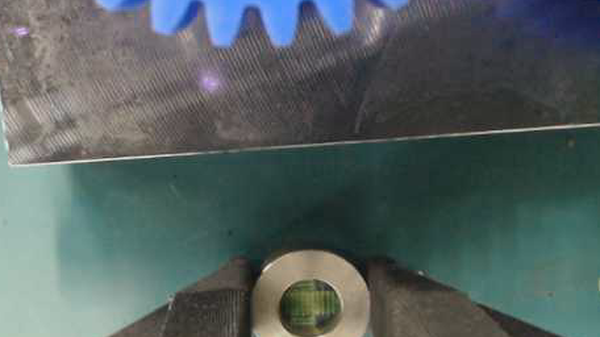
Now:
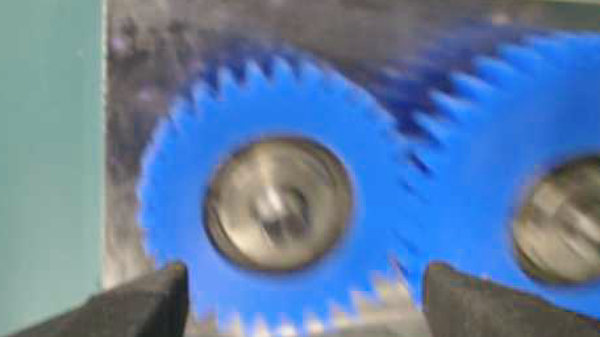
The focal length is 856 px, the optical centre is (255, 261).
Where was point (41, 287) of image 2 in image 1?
out of view
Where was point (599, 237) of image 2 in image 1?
out of view
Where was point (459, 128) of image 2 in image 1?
out of view
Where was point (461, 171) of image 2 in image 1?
out of view
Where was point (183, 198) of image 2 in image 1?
out of view
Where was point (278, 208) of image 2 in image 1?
out of view
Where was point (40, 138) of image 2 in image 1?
out of view
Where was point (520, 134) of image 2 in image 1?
out of view
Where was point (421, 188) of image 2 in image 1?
out of view
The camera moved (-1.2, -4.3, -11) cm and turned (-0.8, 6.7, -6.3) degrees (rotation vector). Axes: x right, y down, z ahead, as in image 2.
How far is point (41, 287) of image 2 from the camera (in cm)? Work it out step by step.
In image 1: out of view, so can't triangulate
Depth ≈ 26.5 cm
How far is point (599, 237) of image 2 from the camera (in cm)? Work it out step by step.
In image 1: out of view, so can't triangulate
Depth ≈ 19.4 cm
